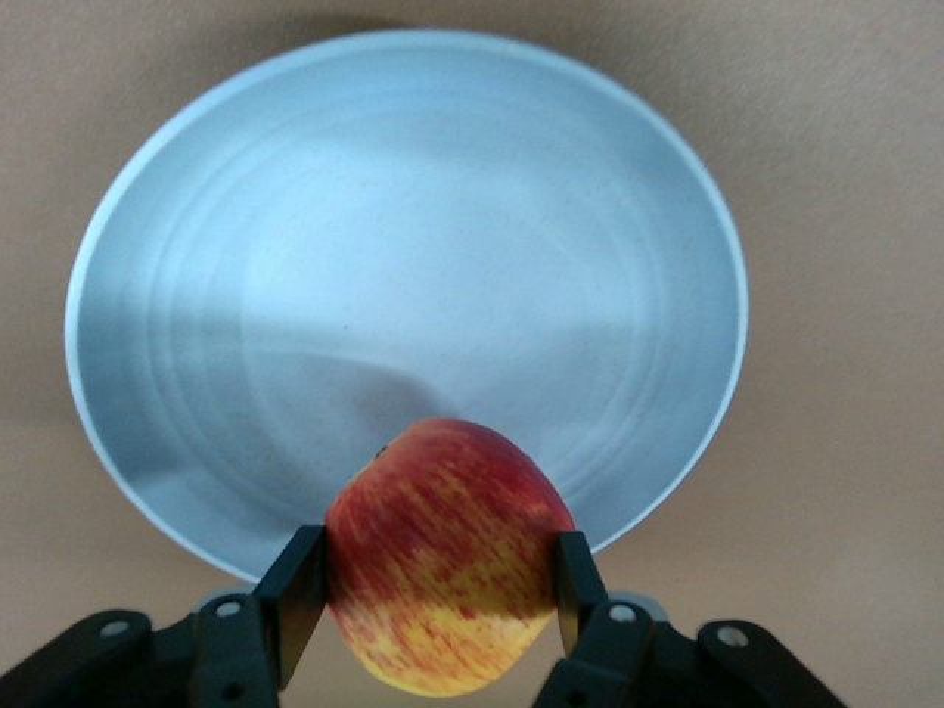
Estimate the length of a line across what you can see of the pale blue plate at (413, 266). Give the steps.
Physical span ~ 18.8 cm
Edge pixels: (65, 328), (744, 269)
Span in pixels = sqrt((744 - 65)**2 + (328 - 269)**2) = 682 px
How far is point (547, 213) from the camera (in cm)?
17.3
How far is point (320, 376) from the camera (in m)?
0.19
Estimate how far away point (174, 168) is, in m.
0.14
